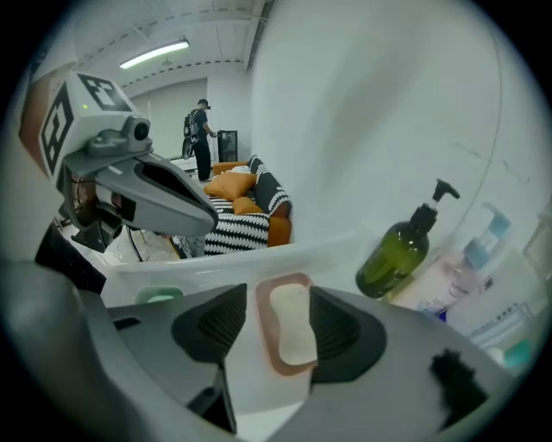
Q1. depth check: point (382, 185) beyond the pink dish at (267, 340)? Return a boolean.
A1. True

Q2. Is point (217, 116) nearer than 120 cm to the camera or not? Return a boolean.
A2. False

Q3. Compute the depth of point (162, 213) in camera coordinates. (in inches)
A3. Approx. 3.0 in

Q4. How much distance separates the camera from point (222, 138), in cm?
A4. Approx. 233.3 cm

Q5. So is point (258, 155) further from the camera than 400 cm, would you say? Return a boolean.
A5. False

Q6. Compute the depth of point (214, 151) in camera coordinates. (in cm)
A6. Approx. 266.9 cm

